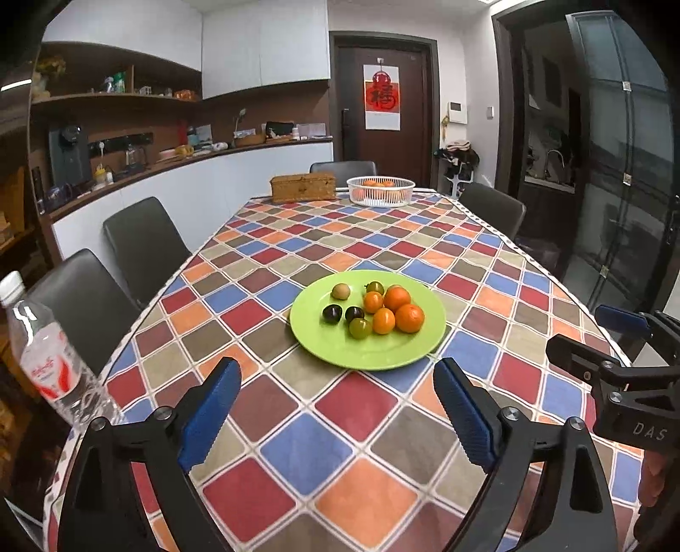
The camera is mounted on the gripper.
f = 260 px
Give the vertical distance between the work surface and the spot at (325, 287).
It's 1.7 centimetres up.
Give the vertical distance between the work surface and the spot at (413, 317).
It's 3.3 centimetres up.
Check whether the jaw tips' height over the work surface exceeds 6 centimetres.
Yes
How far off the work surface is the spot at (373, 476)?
It's 0.0 centimetres up.
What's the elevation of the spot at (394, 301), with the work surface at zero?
Its height is 3.1 centimetres.
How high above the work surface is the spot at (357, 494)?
It's 0.0 centimetres up.
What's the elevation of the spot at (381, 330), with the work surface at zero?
It's 1.8 centimetres up.
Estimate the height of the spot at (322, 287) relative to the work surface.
It's 1.8 centimetres up.
